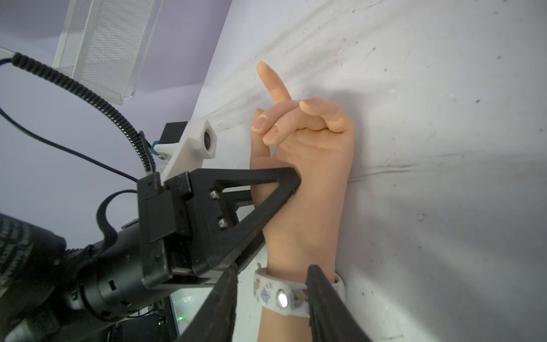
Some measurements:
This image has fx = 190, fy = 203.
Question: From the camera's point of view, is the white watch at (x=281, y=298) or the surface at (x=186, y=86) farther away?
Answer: surface at (x=186, y=86)

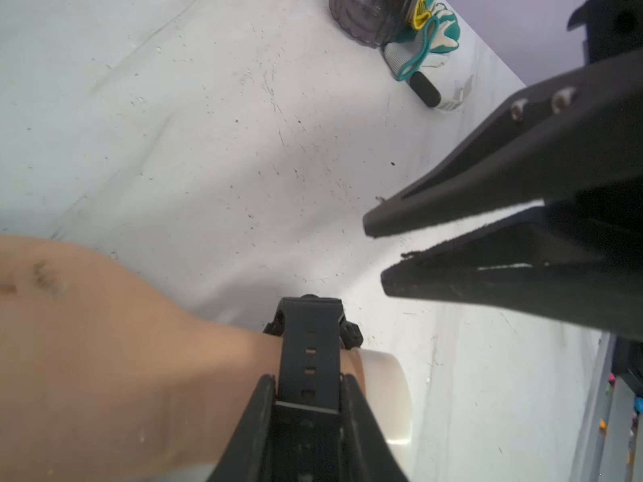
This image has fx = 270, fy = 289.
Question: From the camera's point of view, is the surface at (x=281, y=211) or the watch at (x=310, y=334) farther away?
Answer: surface at (x=281, y=211)

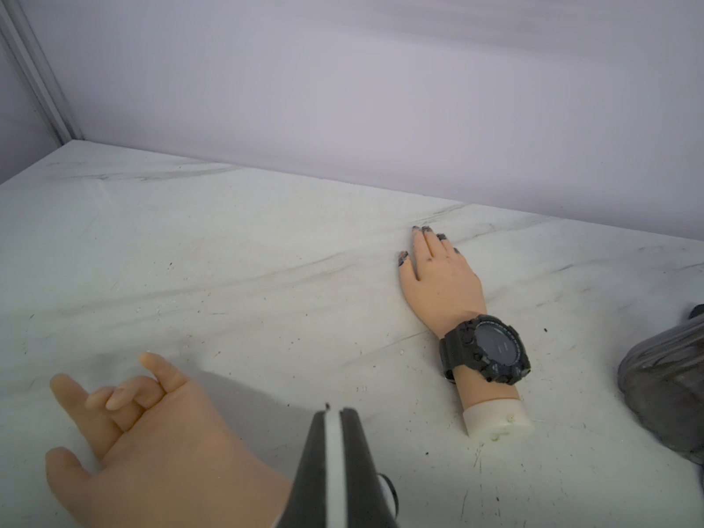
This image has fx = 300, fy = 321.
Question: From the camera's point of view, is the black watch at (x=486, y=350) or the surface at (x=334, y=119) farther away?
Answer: surface at (x=334, y=119)

